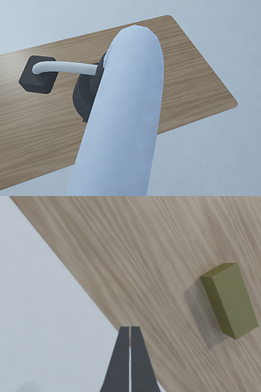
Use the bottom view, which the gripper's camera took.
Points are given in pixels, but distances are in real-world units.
From the spot at pixel (x=244, y=210) to the spot at pixel (x=127, y=269) it is 19.8cm.
The spot at pixel (x=183, y=287) lies at roughly 24.5cm from the camera.
Looking through the camera, the block seen at (x=230, y=300) is about 23.0cm away.
The estimated depth of the spot at pixel (x=127, y=269) from the camera is 22.6cm.
The spot at pixel (x=81, y=272) is at a depth of 21.5cm.
From where the picture was taken, the spot at pixel (x=236, y=391) is about 29.9cm away.
Between the spot at pixel (x=244, y=210) and the spot at pixel (x=36, y=248), the nearer to the camera turns out to be the spot at pixel (x=36, y=248).
